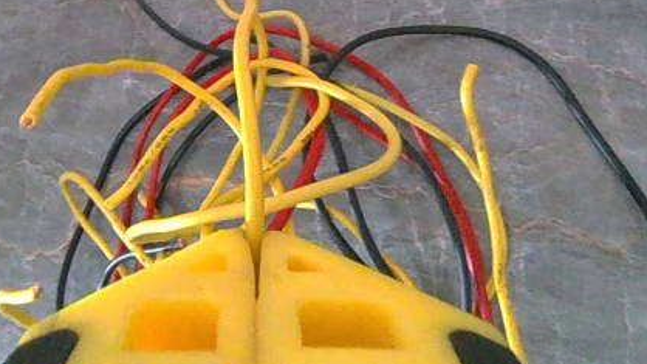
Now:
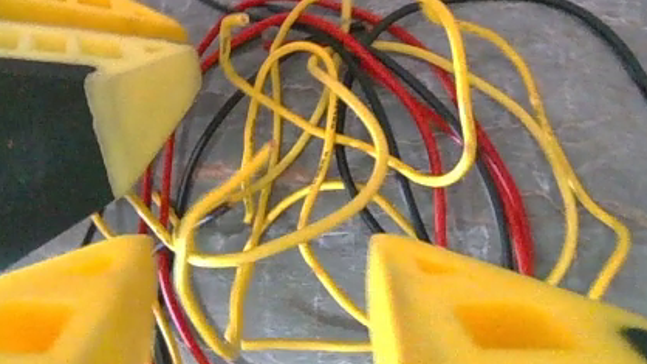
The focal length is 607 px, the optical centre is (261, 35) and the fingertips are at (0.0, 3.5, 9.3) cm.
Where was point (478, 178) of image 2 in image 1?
[434, 196]
